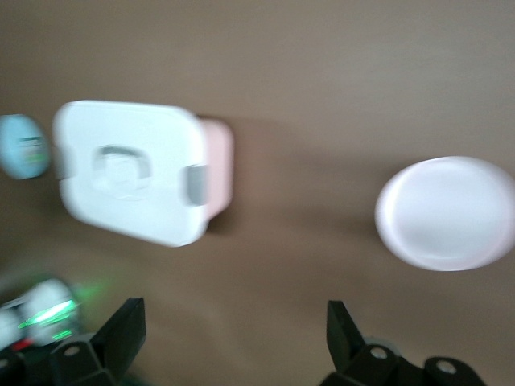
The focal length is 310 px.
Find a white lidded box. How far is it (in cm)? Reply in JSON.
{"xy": [132, 172], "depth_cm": 55.2}
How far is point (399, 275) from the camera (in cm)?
55.0
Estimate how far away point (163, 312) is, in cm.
84.4
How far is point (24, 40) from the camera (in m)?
0.827
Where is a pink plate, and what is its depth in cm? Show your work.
Position in the image: (447, 213)
Endpoints: (444, 157), (444, 271)
Size in the image = 271 − 157 = 114 px
Physical size ≈ 18.5 cm
Distance from the camera = focal length × physical size / size in the image = 310 × 18.5 / 114 = 50.3 cm
